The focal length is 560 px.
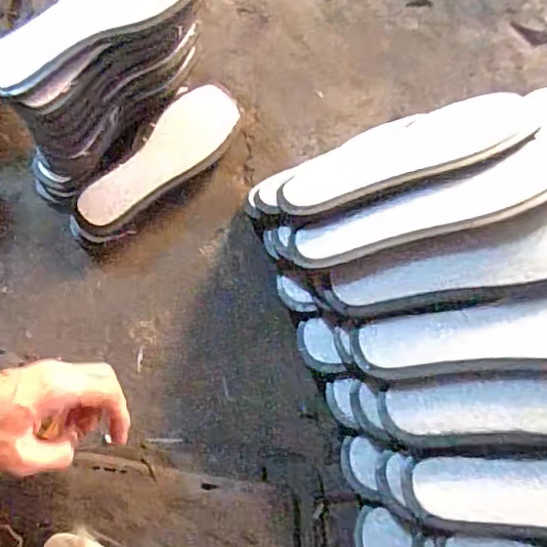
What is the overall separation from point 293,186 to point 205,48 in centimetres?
25.6

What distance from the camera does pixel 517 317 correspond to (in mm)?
527

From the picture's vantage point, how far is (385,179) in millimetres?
562

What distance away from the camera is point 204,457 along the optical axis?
1.772ft

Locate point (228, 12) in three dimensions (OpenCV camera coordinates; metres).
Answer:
(-0.068, -0.344, 0.740)

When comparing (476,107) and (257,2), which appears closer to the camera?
(476,107)

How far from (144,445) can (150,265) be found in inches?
7.54

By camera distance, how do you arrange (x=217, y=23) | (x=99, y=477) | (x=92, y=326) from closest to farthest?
(x=99, y=477) → (x=92, y=326) → (x=217, y=23)

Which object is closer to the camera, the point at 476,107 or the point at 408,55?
the point at 476,107

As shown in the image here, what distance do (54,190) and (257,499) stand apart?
15.09 inches

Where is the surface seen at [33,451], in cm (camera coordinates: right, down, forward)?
(-18.4, 13.7, 39.6)

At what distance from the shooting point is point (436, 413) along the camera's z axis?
1.694ft

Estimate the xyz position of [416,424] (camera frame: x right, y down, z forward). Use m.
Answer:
(0.110, 0.127, 0.514)

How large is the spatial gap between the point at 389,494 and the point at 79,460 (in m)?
0.279

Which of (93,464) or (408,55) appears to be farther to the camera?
(408,55)

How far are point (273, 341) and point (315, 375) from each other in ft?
0.172

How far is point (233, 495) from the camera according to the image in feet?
1.715

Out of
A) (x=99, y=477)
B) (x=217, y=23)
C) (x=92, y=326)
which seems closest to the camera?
(x=99, y=477)

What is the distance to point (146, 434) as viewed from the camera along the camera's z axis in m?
0.540

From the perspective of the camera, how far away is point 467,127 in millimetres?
586

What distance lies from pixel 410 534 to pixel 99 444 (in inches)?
11.22

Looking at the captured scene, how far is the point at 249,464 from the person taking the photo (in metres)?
0.545

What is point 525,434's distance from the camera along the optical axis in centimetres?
50.2
